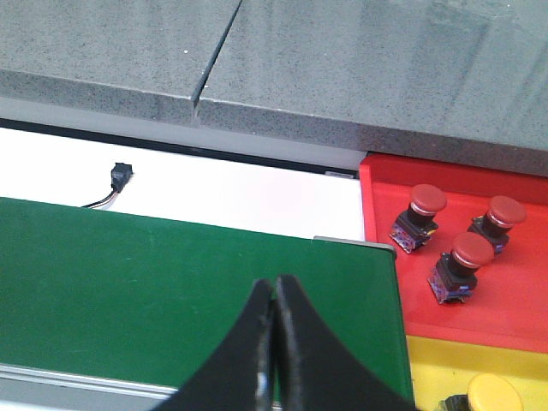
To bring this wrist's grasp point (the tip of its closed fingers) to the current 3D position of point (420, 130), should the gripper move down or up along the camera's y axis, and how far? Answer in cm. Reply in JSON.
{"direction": "up", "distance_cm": 10.8}

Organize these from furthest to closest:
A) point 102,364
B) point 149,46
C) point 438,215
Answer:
point 149,46 → point 438,215 → point 102,364

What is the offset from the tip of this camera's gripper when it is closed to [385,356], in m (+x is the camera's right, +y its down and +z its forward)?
(0.084, 0.090, 0.205)

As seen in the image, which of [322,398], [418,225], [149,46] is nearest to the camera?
[322,398]

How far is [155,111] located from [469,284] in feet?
1.305

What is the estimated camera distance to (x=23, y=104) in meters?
0.546

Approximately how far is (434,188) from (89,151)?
1.405 ft

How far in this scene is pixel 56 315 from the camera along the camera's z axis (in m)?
0.317

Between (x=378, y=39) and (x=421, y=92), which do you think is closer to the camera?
(x=421, y=92)

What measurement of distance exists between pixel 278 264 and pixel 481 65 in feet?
1.593

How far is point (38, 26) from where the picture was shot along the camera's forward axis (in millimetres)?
584

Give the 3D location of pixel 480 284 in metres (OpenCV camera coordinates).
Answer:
(0.225, 0.096, 0.458)

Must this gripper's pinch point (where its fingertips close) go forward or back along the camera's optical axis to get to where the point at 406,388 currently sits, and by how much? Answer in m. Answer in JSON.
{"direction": "forward", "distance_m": 0.191}

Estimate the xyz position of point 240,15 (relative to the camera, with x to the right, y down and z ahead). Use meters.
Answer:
(-0.050, -0.289, 0.680)

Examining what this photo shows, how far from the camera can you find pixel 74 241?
0.365m

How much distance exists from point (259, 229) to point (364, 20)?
0.441m

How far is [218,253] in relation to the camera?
0.372m

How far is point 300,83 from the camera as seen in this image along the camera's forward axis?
1.795ft

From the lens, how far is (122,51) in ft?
1.832

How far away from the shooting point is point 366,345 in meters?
0.326

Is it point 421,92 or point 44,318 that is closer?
point 44,318

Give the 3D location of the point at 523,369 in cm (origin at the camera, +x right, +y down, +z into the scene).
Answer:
(22.8, 15.7, 38.4)

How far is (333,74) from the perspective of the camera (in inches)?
22.65

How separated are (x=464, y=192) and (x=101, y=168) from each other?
1.542 feet

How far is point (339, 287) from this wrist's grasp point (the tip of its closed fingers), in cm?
25.4

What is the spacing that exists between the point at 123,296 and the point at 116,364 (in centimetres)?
5.4

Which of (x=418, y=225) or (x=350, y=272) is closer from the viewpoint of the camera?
(x=350, y=272)
